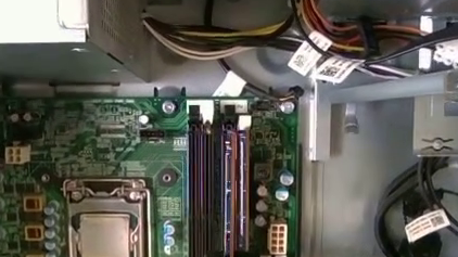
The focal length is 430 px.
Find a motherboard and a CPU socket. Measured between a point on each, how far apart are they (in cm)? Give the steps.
Motherboard: at (61, 206), depth ≈ 26.5 cm
CPU socket: at (106, 208), depth ≈ 26.3 cm
Gap across the image ≈ 2.9 cm
Depth gap = 26.5 - 26.3 = 0.2 cm
Total distance = √(gap across the image² + depth gap²) = √(2.9² + 0.2²) = 2.9 cm
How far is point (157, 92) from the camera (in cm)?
26.9
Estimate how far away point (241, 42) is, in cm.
26.0
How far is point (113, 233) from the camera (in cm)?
26.3
